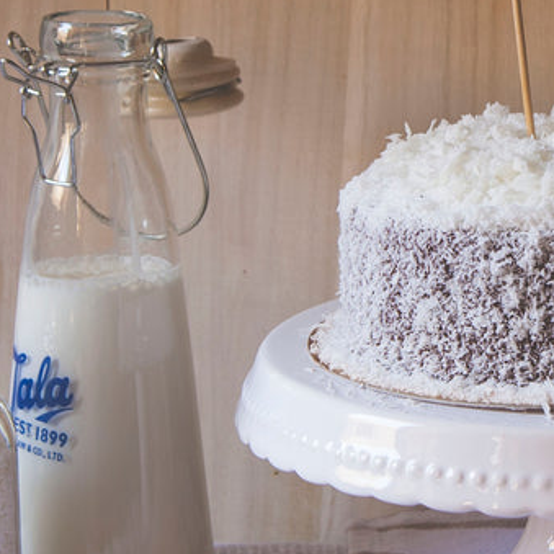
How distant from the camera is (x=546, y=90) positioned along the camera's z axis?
1.08 m

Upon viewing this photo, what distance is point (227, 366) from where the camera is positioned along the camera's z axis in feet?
3.73

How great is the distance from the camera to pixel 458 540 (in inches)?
40.9

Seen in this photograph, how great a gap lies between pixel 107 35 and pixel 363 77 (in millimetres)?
223

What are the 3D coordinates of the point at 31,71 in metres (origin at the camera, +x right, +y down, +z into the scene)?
(-0.15, -0.12, 0.94)

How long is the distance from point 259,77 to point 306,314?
215mm

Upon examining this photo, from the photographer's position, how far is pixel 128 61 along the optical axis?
0.94 meters

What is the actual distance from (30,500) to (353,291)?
0.84 ft

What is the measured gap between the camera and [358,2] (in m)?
1.08

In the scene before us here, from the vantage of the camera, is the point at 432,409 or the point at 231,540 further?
the point at 231,540

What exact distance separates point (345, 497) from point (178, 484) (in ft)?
0.73

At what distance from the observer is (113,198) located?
95 centimetres

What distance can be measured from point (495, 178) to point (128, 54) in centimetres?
27

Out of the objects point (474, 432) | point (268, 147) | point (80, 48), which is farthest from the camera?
point (268, 147)

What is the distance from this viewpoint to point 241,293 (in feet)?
3.69

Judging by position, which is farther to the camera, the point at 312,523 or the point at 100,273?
the point at 312,523

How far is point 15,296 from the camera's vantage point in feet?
3.73

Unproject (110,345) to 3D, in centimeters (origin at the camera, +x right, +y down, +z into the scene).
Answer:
(-10, 4, 93)

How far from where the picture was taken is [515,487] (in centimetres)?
72

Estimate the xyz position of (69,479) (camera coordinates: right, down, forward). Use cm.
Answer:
(-12, 12, 94)

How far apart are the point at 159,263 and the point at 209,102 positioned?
0.11 m

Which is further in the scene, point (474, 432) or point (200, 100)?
point (200, 100)

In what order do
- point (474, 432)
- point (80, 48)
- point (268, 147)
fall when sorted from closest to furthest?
point (474, 432) < point (80, 48) < point (268, 147)
